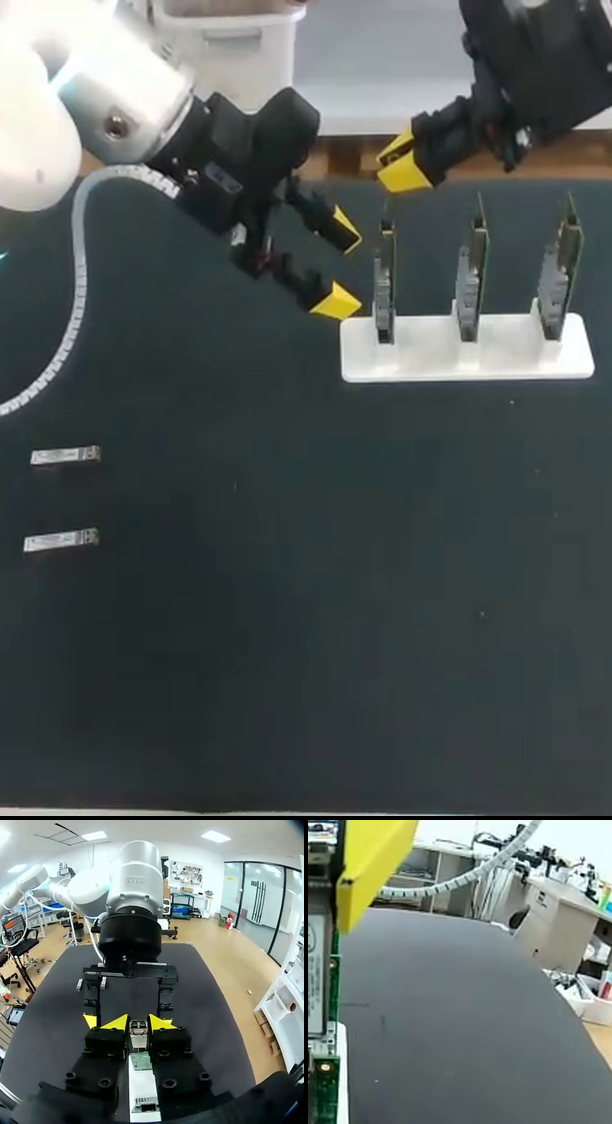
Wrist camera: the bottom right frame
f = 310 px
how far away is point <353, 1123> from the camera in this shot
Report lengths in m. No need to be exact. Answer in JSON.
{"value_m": 0.2}

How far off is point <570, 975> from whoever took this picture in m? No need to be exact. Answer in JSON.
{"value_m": 2.1}

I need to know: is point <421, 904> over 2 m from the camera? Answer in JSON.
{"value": true}

